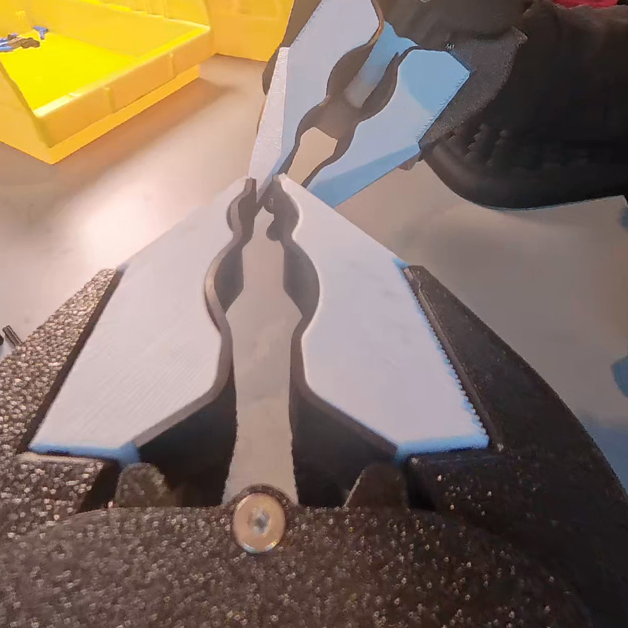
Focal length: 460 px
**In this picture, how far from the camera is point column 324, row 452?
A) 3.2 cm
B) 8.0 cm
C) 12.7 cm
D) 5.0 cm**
B

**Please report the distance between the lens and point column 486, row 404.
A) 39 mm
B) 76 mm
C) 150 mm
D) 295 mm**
B

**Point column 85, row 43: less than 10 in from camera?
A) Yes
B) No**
B

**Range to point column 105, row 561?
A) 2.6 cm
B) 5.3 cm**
B

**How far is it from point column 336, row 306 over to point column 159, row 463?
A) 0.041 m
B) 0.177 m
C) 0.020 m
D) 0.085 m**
A

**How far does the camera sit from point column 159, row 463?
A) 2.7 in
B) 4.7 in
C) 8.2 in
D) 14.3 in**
A

